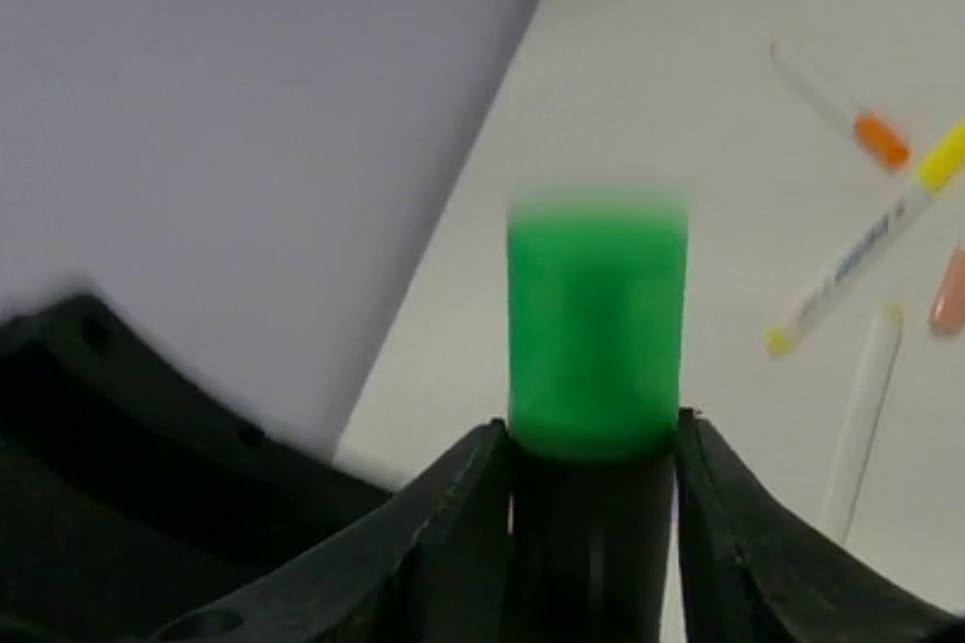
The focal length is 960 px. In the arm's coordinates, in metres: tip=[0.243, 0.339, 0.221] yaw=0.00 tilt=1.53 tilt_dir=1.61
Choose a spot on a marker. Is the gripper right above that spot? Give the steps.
Marker: pixel (954, 148)
Spot straight below the gripper: (592, 445)
Offset right in the image: about 0.005 m
Offset up in the image: about 0.206 m
Image right, in the arm's axes = (cos(yaw), sin(yaw)) = (cos(0.00), sin(0.00)) = (1.000, 0.000)
Image up, in the arm's axes = (-sin(yaw), cos(yaw)) = (0.000, 1.000)
Move = offset right * image right + offset up * image up = 0.005 * (1.000, 0.000) + 0.206 * (0.000, 1.000) = (0.005, 0.206) m
Goal = tip + move = (0.243, 0.339) + (0.005, 0.206) = (0.248, 0.545) m
Distance to move = sqrt(0.005^2 + 0.206^2) = 0.206 m
Lined up (within 0.02 m)? 0.206 >= 0.02, so no
